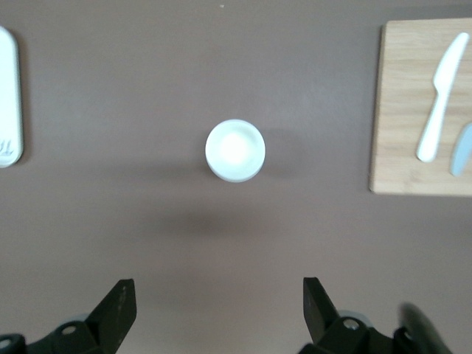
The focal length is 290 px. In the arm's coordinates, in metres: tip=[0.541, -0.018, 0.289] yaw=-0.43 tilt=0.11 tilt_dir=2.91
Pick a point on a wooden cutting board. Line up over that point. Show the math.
Wooden cutting board: pixel (415, 46)
Where the gripper would land: (249, 190)
Error right in the picture ≈ 0.228 m
Error up in the picture ≈ 0.203 m
Picture right, in the arm's axes = (cos(yaw), sin(yaw)) = (cos(-0.43), sin(-0.43)) = (0.909, -0.417)
Picture up, in the arm's axes = (-sin(yaw), cos(yaw)) = (0.417, 0.909)
Move = error right * picture right + error up * picture up = 0.228 * (0.909, -0.417) + 0.203 * (0.417, 0.909) = (0.292, 0.089) m
New position = tip + move = (0.541, -0.018) + (0.292, 0.089) = (0.833, 0.071) m
Length of the move = sqrt(0.292^2 + 0.089^2) = 0.305 m
Lined up already (within 0.02 m)? 0.305 >= 0.02, so no
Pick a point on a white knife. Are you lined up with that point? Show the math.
White knife: pixel (446, 70)
Where the gripper would land: (249, 190)
Error right in the picture ≈ 0.269 m
Error up in the picture ≈ 0.169 m
Picture right, in the arm's axes = (cos(yaw), sin(yaw)) = (cos(-0.43), sin(-0.43)) = (0.909, -0.417)
Picture up, in the arm's axes = (-sin(yaw), cos(yaw)) = (0.417, 0.909)
Move = error right * picture right + error up * picture up = 0.269 * (0.909, -0.417) + 0.169 * (0.417, 0.909) = (0.315, 0.041) m
New position = tip + move = (0.541, -0.018) + (0.315, 0.041) = (0.856, 0.023) m
Length of the move = sqrt(0.315^2 + 0.041^2) = 0.318 m
Lined up (within 0.02 m)? 0.318 >= 0.02, so no
